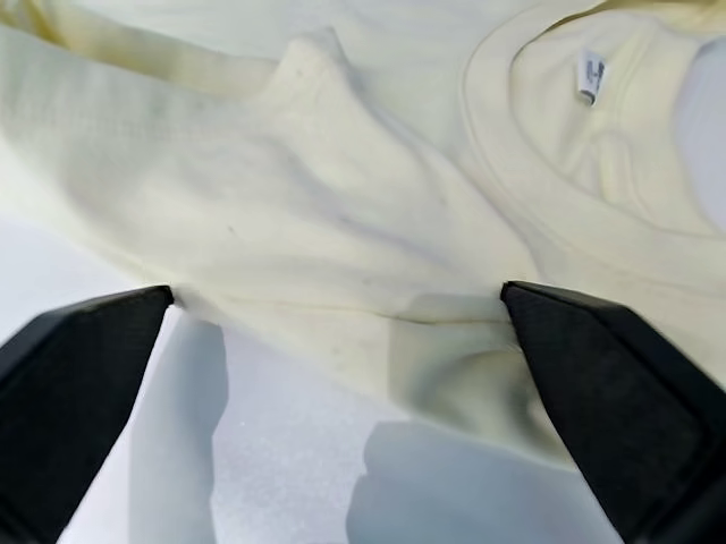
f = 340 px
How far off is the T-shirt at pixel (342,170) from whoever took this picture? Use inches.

about 4.5 inches

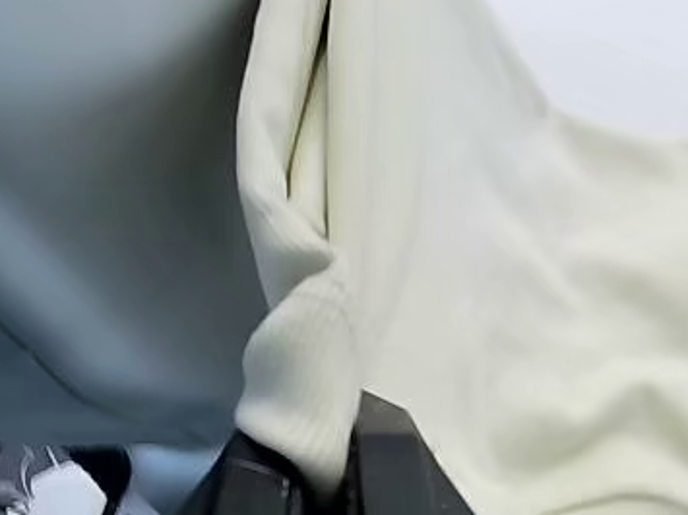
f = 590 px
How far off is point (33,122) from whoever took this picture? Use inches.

about 3.6 inches

